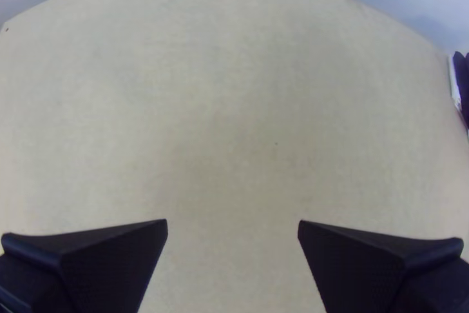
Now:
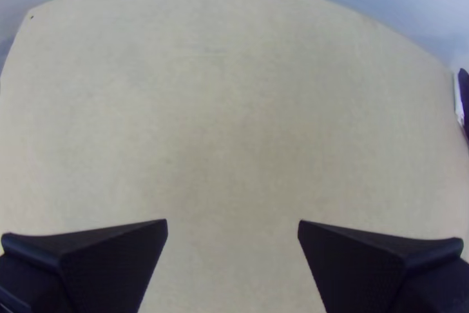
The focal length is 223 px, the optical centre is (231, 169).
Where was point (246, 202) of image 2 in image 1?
[232, 201]
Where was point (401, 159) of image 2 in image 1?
[398, 151]
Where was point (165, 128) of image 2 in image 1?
[148, 128]
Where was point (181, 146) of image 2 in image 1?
[164, 145]
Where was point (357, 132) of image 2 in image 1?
[350, 124]
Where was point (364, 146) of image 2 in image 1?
[358, 138]
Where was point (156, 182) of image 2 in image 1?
[140, 183]
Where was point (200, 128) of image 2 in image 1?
[182, 127]
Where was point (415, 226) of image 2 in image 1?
[415, 220]
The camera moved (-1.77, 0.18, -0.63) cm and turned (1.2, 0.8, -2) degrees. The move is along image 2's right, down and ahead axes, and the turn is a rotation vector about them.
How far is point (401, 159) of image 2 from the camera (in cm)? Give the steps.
In image 1: (398, 151)
Lens distortion: too large to triangulate
Estimated depth ≈ 25.8 cm
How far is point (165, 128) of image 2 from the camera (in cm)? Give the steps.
In image 1: (148, 128)
Lens distortion: too large to triangulate
Estimated depth ≈ 20.2 cm
